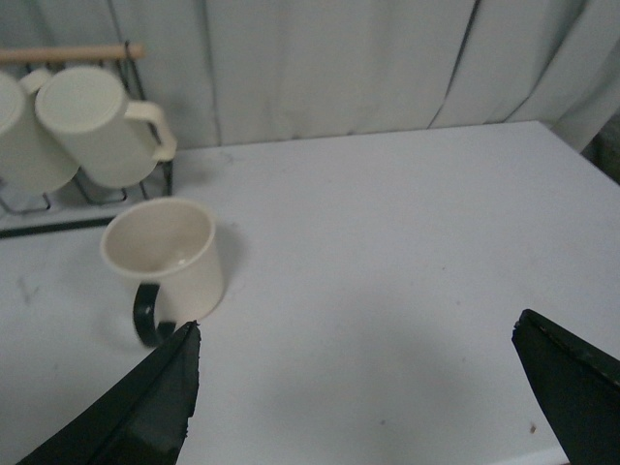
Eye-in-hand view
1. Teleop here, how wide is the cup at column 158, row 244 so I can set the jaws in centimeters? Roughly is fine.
roughly 7 centimetres
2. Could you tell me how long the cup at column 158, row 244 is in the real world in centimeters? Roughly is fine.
roughly 12 centimetres
